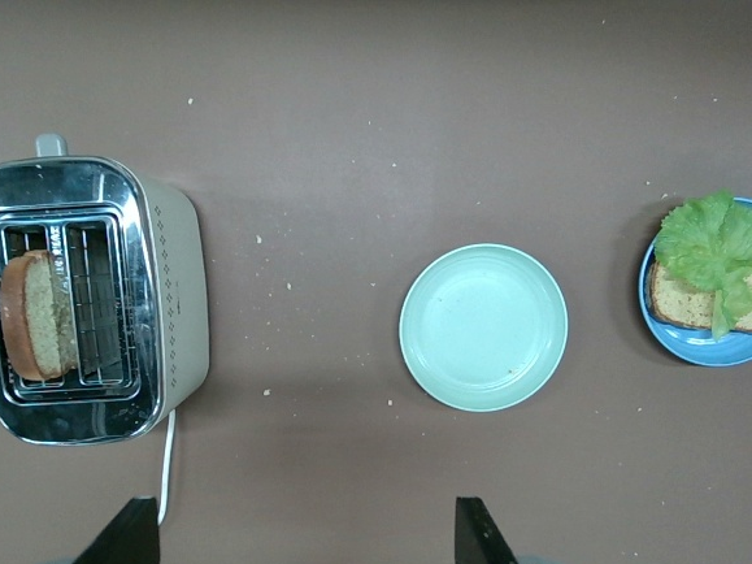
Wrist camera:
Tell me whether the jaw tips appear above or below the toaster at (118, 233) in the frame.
Below
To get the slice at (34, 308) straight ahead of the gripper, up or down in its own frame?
Up
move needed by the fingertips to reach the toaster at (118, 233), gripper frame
Left by 0.174 meters; up by 0.109 meters; forward by 0.262 meters
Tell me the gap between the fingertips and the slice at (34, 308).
About 0.327 meters
